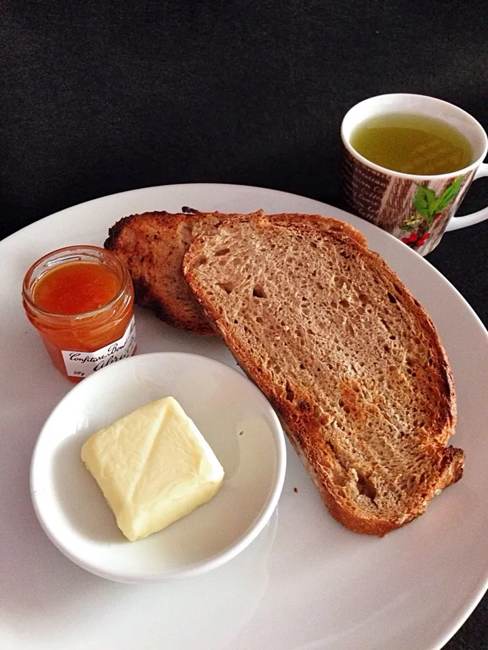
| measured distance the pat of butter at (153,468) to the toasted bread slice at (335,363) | 8.3 cm. |
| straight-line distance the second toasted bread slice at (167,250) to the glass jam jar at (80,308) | 4.9 cm. |
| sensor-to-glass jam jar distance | 33.9 cm. |
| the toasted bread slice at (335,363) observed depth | 34.2 cm. |
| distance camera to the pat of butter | 30.4 cm. |
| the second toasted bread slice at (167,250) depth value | 36.9 cm. |
